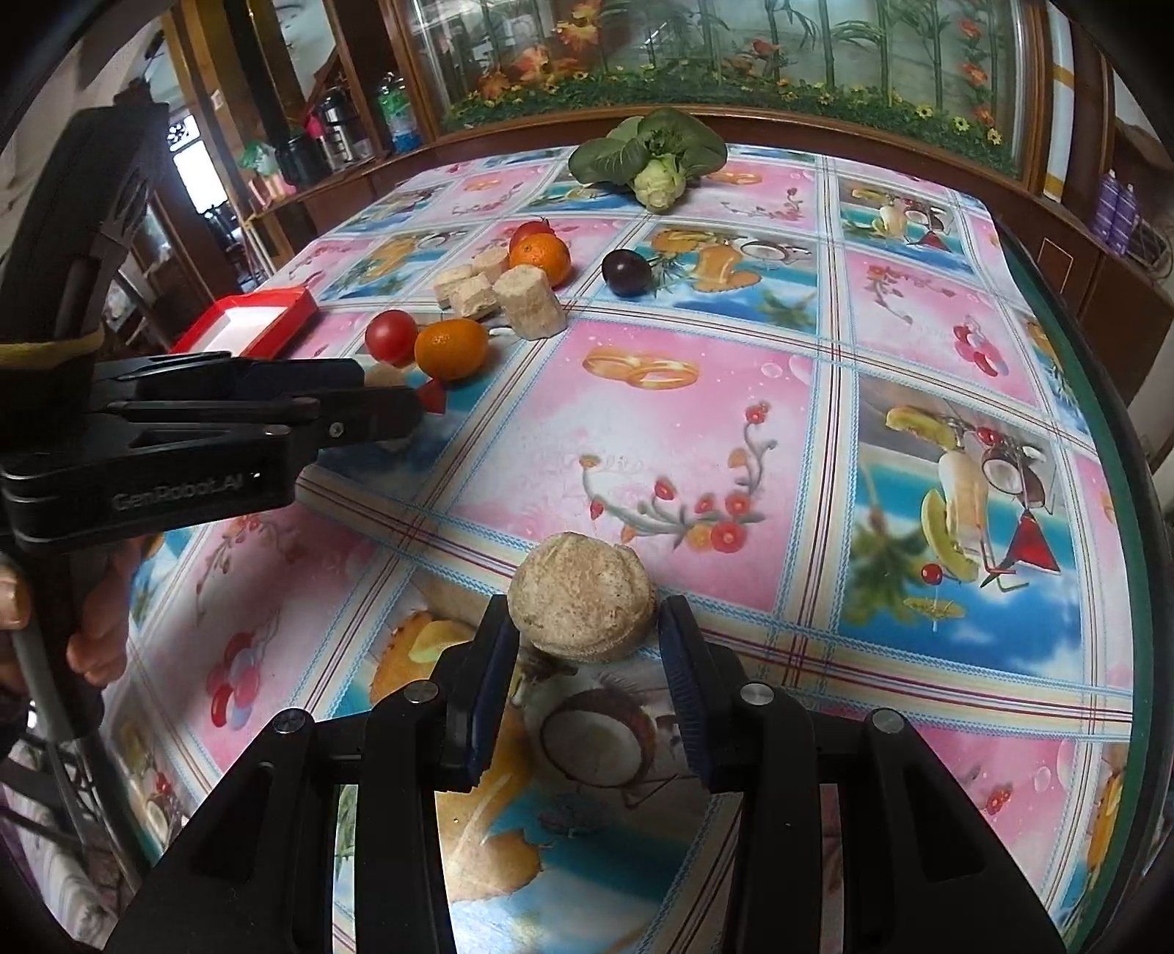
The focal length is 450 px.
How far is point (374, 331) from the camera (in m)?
0.22
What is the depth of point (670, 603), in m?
0.11
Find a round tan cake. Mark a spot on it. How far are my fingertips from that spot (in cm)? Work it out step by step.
Where the fingertips would meet: pixel (586, 615), depth ≈ 12.9 cm
Round tan cake: pixel (580, 594), depth ≈ 10.4 cm
Ahead = object depth - fingertip depth = 10.4 - 12.9 = -2.5 cm
Right of the fingertips ≈ -0.1 cm
Down from the fingertips ≈ -1.2 cm
Straight-line distance = √(ahead² + right² + down²) = √((-2.5)² + (-0.1)² + (-1.2)²) = 2.8 cm
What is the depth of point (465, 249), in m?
0.32
